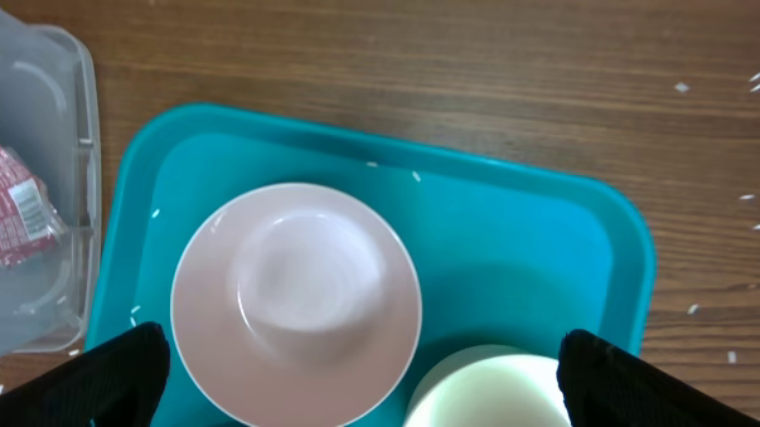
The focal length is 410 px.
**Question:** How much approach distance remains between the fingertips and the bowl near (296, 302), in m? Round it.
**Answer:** approximately 0.12 m

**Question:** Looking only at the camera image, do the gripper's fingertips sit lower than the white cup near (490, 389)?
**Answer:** no

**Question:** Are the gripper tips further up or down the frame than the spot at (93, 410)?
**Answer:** up

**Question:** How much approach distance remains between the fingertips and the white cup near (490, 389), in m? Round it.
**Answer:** approximately 0.06 m

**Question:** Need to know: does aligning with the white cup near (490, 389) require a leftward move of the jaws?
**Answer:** no

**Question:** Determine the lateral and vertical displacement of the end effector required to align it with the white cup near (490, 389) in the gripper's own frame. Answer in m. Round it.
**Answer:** right: 0.06 m and down: 0.09 m

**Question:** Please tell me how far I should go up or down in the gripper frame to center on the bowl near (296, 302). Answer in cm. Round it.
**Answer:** down: 8 cm

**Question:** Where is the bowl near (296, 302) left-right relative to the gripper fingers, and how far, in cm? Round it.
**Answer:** left: 4 cm

